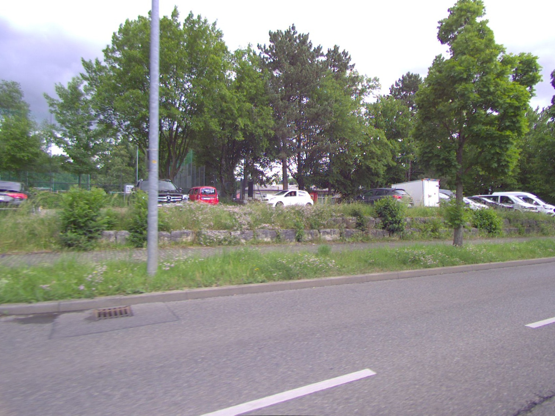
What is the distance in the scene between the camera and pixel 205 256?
7.71m

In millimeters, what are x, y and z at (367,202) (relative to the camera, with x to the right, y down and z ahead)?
(4248, -258, 15983)

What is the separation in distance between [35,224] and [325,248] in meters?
8.00

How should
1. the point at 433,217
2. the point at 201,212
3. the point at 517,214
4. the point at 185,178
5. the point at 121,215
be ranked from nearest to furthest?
the point at 121,215, the point at 201,212, the point at 433,217, the point at 517,214, the point at 185,178

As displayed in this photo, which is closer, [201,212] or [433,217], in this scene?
[201,212]

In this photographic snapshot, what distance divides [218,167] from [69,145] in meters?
11.5

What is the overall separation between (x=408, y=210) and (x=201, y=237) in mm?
10947

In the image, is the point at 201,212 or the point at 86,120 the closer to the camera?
the point at 201,212

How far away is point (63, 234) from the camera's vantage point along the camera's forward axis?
882 cm

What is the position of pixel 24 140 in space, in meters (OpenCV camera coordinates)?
(-16.25, -4.16, 22.13)

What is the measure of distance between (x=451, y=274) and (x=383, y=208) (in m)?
7.33

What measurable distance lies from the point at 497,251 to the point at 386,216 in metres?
4.61

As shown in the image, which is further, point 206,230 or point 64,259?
point 206,230

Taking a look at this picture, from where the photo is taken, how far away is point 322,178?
36507 millimetres

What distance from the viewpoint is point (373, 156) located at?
33.7 meters

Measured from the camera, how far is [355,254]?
943 centimetres

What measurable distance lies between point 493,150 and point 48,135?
89.1ft

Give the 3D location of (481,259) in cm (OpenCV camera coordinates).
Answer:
(597, 146, 993)

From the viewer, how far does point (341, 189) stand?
117 feet

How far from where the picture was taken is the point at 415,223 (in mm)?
16324

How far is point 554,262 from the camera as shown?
10.8m

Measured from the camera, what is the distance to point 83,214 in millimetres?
9491

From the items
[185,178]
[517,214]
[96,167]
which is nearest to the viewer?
[517,214]
